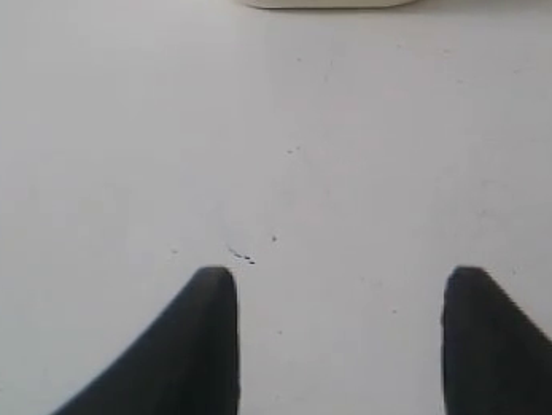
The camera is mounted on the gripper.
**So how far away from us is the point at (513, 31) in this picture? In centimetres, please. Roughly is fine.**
46cm

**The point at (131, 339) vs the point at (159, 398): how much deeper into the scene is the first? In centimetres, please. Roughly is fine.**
23cm

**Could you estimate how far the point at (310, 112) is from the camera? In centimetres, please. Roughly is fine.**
41cm

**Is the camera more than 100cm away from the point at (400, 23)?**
No

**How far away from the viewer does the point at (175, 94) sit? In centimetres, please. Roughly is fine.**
43cm

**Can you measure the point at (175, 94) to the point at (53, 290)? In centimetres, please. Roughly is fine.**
14cm

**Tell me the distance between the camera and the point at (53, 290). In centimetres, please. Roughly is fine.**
33cm

